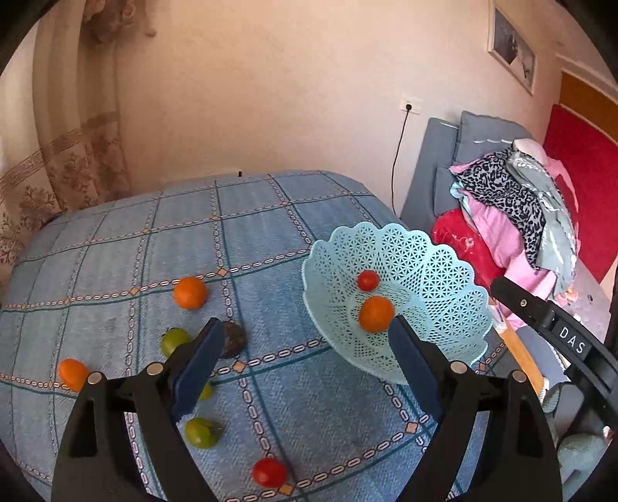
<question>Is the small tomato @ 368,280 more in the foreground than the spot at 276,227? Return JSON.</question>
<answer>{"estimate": true}</answer>
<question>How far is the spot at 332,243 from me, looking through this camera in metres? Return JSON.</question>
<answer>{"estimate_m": 0.285}</answer>
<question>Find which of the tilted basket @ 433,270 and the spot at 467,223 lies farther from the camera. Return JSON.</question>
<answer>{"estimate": "spot at 467,223"}</answer>
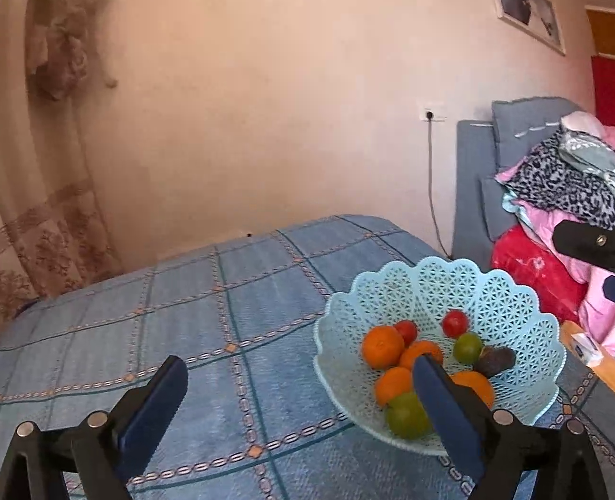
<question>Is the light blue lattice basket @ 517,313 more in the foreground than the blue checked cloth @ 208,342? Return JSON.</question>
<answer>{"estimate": true}</answer>
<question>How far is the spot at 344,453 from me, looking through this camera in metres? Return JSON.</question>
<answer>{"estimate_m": 0.182}</answer>
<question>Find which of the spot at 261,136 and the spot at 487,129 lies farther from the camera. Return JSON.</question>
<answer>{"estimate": "spot at 487,129"}</answer>
